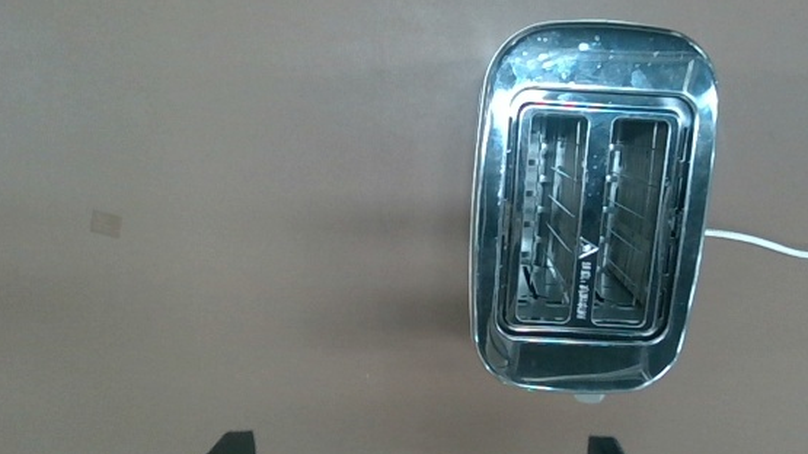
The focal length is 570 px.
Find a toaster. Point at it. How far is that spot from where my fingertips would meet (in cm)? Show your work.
Where the fingertips would meet: pixel (426, 449), depth ≈ 16.4 cm
Toaster: pixel (594, 224), depth ≈ 37.4 cm
Forward = object depth - fingertip depth = 37.4 - 16.4 = 21.0 cm
Right of the fingertips ≈ 9.8 cm
Down from the fingertips ≈ -7.2 cm
Distance = sqrt(forward^2 + right^2 + down^2) = sqrt(21.0^2 + 9.8^2 + (-7.2)^2) = 24.3 cm
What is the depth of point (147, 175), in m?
0.548
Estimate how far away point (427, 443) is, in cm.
60.8
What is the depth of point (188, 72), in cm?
52.8
